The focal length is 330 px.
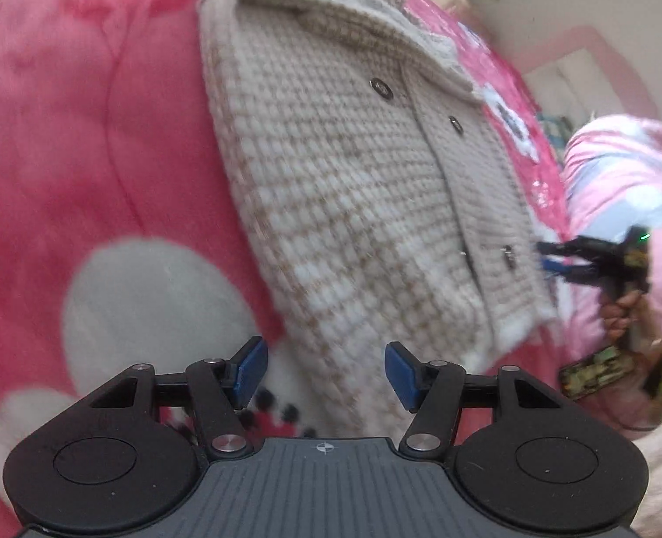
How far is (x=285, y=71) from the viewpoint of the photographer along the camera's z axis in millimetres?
181

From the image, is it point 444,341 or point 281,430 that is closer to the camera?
point 281,430

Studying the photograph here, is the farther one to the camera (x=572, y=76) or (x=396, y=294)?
(x=572, y=76)

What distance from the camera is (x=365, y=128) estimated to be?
212 millimetres

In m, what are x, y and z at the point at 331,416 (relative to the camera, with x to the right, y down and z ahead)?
(0.000, 0.074, 0.153)

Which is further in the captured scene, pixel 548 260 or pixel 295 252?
pixel 548 260

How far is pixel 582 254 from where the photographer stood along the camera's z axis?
34.3cm

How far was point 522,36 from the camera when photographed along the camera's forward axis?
1.090 metres

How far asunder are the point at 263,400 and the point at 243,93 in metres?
0.153

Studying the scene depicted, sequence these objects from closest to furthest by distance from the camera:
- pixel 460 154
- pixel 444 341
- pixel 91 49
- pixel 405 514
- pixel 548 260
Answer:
pixel 405 514, pixel 91 49, pixel 444 341, pixel 460 154, pixel 548 260

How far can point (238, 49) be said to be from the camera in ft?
0.521

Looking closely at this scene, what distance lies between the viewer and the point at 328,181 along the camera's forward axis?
0.175 metres

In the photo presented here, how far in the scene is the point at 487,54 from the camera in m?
0.845

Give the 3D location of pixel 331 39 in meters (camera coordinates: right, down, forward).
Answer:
(0.001, -0.193, 0.229)

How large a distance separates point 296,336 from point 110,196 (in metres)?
0.102

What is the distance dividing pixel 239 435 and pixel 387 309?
12.5 centimetres

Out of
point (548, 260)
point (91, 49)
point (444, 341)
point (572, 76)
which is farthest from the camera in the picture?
point (572, 76)

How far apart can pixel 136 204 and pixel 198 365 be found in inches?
2.89

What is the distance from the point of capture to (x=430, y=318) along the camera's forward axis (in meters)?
0.193

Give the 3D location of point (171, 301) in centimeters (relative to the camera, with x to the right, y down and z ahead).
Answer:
(-6.3, 1.3, 11.9)

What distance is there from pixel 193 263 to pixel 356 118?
0.150 m

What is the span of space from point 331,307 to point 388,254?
51 mm

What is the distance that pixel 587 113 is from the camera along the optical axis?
3.101ft
